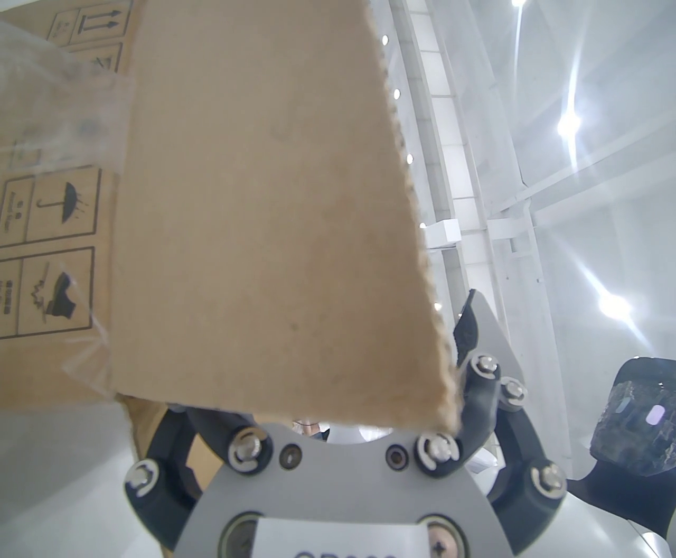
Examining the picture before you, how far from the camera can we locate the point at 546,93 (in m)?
3.793

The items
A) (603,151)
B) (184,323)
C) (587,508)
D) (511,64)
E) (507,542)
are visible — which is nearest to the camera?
(507,542)

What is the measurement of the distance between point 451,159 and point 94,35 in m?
6.016

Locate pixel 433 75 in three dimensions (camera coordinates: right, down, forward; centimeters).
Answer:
(189.9, -436.8, 523.6)

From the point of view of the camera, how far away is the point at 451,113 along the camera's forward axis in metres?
5.218

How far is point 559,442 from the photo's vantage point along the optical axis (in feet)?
13.757

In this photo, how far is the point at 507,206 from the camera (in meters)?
4.699

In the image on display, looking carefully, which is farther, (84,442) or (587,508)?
(587,508)

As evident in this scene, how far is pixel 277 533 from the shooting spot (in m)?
0.045

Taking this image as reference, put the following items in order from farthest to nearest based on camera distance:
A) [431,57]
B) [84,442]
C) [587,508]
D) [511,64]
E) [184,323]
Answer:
[431,57] > [511,64] > [587,508] > [84,442] > [184,323]

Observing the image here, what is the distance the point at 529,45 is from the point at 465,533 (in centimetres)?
625.3

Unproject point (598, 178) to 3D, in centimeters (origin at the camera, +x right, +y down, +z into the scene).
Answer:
(382.0, -150.1, 351.1)

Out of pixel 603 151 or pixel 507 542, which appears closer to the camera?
pixel 507 542

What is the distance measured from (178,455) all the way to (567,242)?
5444 mm

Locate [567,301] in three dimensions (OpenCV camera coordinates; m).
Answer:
(3.749, 0.390, 4.088)

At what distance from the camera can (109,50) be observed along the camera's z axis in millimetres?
115

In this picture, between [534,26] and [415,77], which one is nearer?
[534,26]

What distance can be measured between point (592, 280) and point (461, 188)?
276.5cm

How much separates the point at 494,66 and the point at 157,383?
6.535 meters

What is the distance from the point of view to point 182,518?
0.191 feet

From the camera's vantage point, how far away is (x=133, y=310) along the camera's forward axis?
8.4 centimetres

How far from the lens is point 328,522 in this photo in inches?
1.87

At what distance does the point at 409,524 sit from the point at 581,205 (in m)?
5.397
